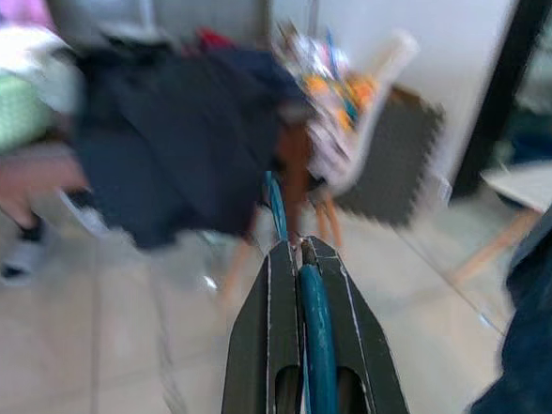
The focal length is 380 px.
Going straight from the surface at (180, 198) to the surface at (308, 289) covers 20 in.
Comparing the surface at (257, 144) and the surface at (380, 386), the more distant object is the surface at (257, 144).
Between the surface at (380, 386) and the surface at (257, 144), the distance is 21 in.
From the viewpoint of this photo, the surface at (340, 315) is 3 in away.
